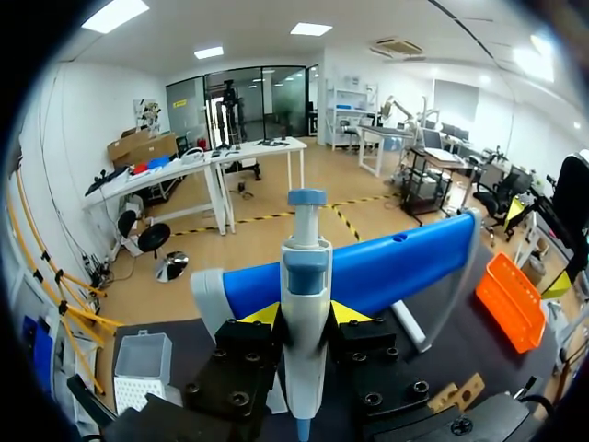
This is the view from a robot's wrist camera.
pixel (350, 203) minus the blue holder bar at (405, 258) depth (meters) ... 2.1
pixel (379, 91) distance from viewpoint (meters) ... 3.7
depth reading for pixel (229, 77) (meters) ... 3.7
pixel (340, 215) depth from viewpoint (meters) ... 2.0
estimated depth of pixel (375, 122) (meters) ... 4.0
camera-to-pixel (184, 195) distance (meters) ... 2.5
